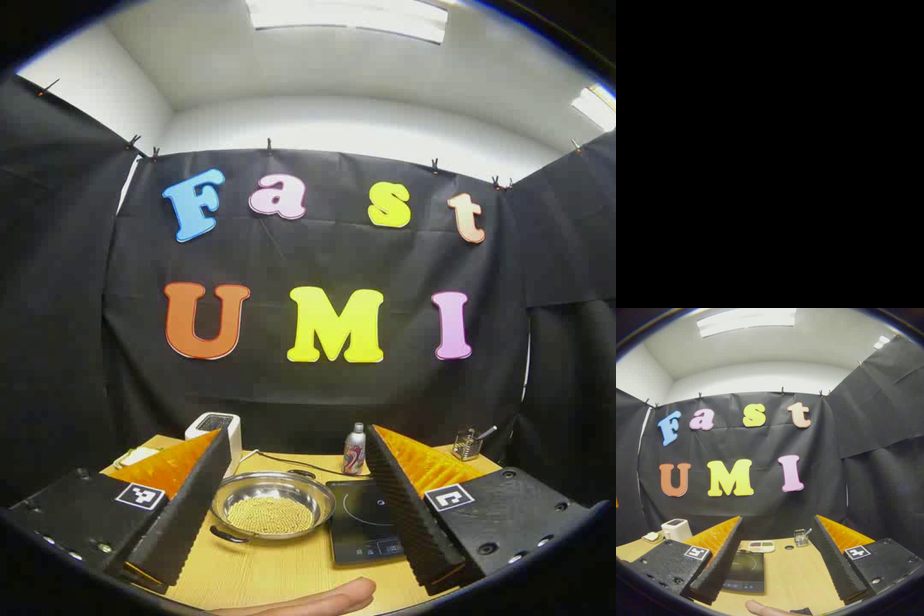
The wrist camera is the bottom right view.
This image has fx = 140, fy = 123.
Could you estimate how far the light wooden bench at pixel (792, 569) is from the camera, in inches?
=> roughly 17 in
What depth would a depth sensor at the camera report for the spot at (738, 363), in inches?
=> roughly 62 in
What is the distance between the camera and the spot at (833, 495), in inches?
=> roughly 38 in
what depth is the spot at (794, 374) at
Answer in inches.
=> roughly 59 in
